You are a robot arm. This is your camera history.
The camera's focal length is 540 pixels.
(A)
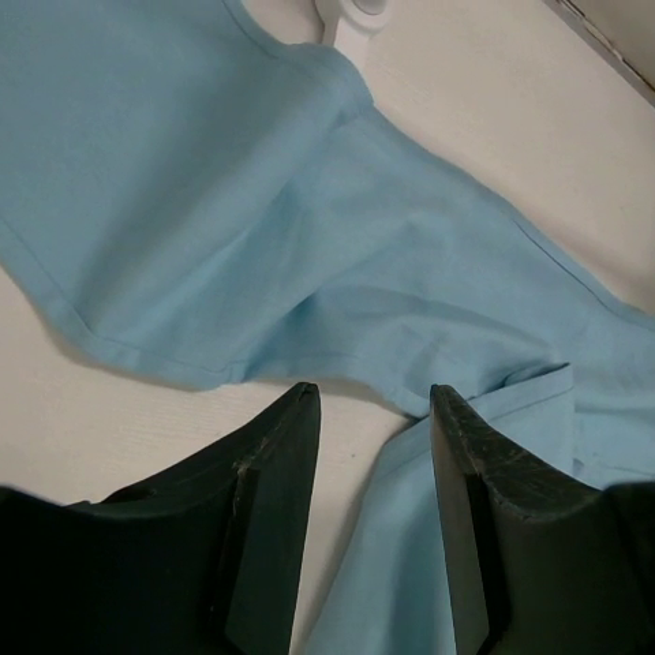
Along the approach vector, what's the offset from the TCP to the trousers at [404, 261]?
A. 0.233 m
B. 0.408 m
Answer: A.
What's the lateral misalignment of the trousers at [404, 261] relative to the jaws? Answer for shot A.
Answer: right 0.015 m
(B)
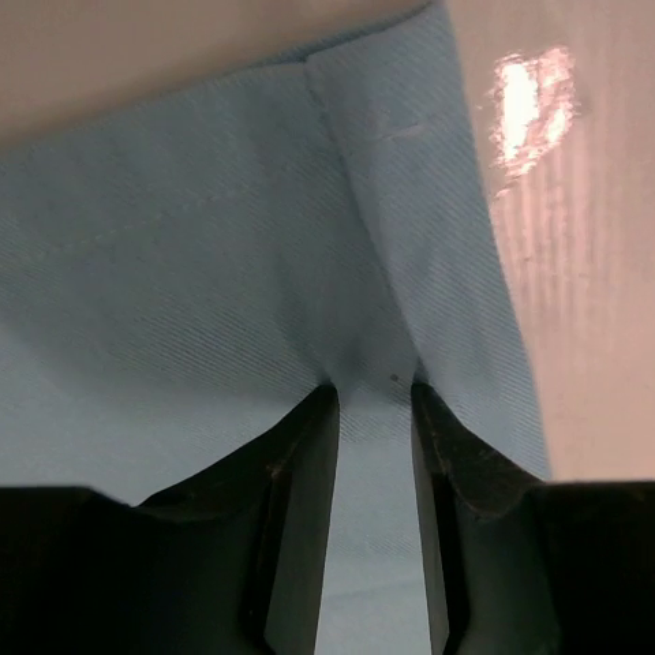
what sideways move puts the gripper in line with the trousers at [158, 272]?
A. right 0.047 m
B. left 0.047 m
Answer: B.
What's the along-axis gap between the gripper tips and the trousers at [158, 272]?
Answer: 0.005 m
